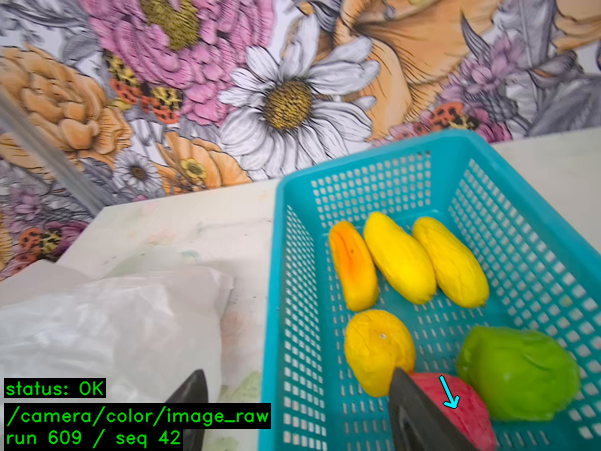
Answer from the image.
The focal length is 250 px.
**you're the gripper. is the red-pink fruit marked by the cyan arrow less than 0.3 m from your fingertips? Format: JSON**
{"value": true}

